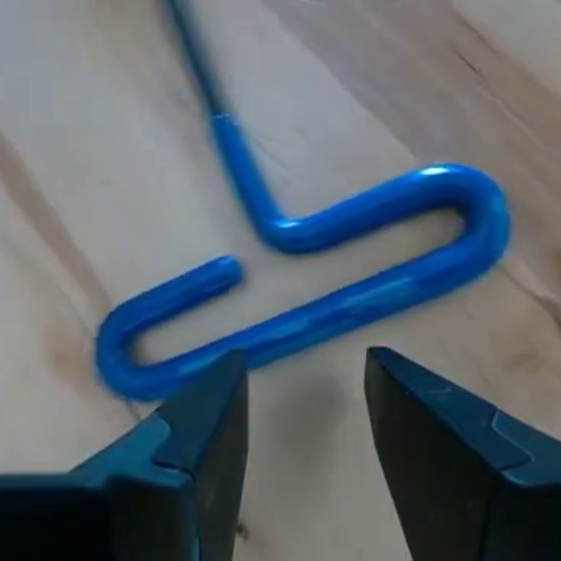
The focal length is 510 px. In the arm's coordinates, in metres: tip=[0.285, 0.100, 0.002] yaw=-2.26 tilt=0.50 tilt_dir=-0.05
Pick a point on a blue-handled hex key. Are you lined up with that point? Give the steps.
Blue-handled hex key: pixel (449, 186)
Going straight down, the gripper lands at: (325, 363)
Offset right in the image: about 0.027 m
Offset up in the image: about 0.041 m
Image right, in the arm's axes = (cos(yaw), sin(yaw)) = (cos(-2.26), sin(-2.26)) = (-0.636, -0.772)
Image up, in the arm's axes = (-sin(yaw), cos(yaw)) = (0.772, -0.636)
Move = offset right * image right + offset up * image up = 0.027 * (-0.636, -0.772) + 0.041 * (0.772, -0.636) = (0.014, -0.047) m
Target = tip + move = (0.285, 0.100) + (0.014, -0.047) = (0.299, 0.053) m
Distance to move = sqrt(0.014^2 + (-0.047)^2) = 0.049 m
Lined up (within 0.02 m)? 0.049 >= 0.02, so no
